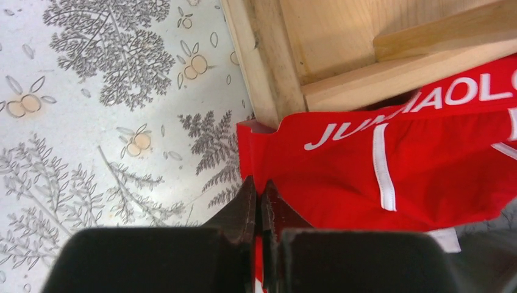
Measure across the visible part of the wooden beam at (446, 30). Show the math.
True size: about 1.6 cm
Edges: (444, 18), (450, 49)
Apparent size = sqrt((450 - 444)^2 + (49 - 18)^2) = 32 px
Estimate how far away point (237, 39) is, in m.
0.150
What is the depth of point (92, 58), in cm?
14.9
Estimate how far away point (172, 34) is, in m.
0.157
